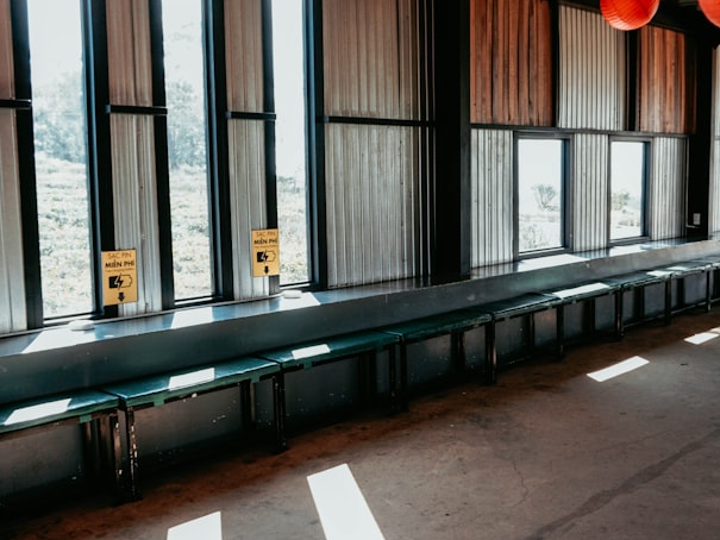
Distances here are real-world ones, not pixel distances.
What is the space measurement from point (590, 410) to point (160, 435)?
3113 mm

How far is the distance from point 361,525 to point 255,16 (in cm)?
373

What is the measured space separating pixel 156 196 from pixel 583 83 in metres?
5.41

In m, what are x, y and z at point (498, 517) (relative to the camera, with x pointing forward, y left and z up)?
(4.16, -0.73, -1.30)

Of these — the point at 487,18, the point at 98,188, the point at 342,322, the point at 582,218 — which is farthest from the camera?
the point at 582,218

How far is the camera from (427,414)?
19.6 feet

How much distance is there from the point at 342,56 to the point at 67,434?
11.8 feet

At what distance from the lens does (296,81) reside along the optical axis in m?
6.35

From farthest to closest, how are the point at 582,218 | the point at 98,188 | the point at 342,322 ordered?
the point at 582,218 → the point at 342,322 → the point at 98,188

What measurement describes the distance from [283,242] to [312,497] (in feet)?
7.83

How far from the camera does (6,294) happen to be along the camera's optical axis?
4880 mm

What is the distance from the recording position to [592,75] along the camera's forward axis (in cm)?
899

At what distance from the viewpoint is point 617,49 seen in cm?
937

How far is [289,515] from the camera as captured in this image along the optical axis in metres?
4.27

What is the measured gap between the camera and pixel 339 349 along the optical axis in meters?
5.57

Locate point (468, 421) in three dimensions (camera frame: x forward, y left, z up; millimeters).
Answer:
(5779, -790, -1101)

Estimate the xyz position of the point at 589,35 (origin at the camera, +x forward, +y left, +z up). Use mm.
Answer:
(8903, -2596, 2652)

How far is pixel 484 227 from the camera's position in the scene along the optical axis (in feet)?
25.9

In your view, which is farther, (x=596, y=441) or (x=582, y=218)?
(x=582, y=218)

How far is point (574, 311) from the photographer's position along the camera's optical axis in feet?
27.7

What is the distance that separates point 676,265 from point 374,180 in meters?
4.65

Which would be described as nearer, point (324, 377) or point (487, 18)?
point (324, 377)
